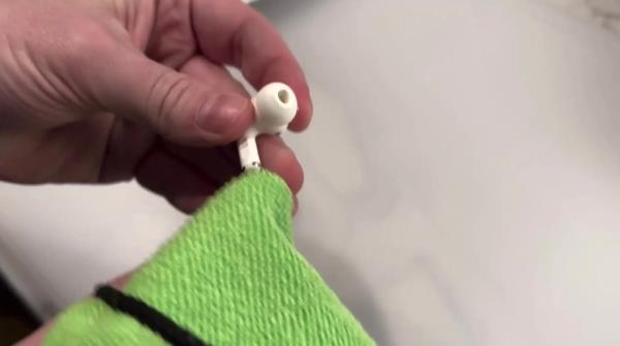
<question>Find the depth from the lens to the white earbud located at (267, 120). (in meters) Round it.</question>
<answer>0.39 meters.</answer>
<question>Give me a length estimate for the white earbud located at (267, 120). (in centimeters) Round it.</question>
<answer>3 centimeters.</answer>
